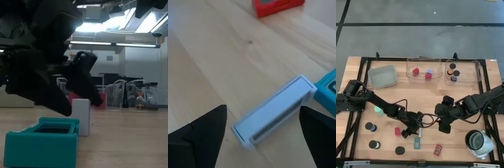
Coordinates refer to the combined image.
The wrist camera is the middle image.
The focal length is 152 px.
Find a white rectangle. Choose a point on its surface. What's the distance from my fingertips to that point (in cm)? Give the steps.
Where the fingertips would meet: at (262, 111), depth ≈ 11.0 cm
White rectangle: at (275, 112), depth ≈ 9.9 cm
Forward = object depth − fingertip depth = 9.9 − 11.0 = -1.1 cm
Right of the fingertips ≈ 0.7 cm
Down from the fingertips ≈ -0.2 cm
Distance = √(forward² + right² + down²) = √((-1.1)² + 0.7² + (-0.2)²) = 1.3 cm
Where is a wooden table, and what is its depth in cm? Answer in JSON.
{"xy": [168, 70], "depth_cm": 17.6}
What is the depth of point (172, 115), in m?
0.148
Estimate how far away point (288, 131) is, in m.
0.122
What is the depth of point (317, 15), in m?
0.177
